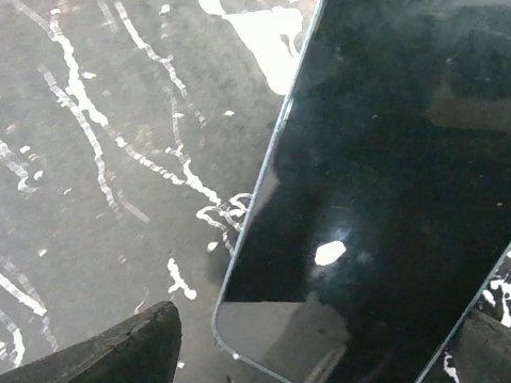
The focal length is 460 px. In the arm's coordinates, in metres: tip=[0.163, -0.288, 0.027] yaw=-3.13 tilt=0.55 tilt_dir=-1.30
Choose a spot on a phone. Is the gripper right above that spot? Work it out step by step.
Phone: at (447, 98)
Going straight down, the gripper lands at: (314, 315)
Offset right in the image ~ 0.035 m
Offset up in the image ~ 0.067 m
Image right, in the arm's axes = (cos(yaw), sin(yaw)) = (cos(-3.13), sin(-3.13)) = (-1.000, -0.012)
Image up, in the arm's axes = (-sin(yaw), cos(yaw)) = (0.012, -1.000)
Move = offset right * image right + offset up * image up = 0.035 * (-1.000, -0.012) + 0.067 * (0.012, -1.000) = (-0.034, -0.067) m
Goal = tip + move = (0.163, -0.288) + (-0.034, -0.067) = (0.129, -0.355) m
Length of the move = sqrt((-0.034)**2 + (-0.067)**2) = 0.075 m
Lined up (within 0.02 m)? 0.075 >= 0.02, so no
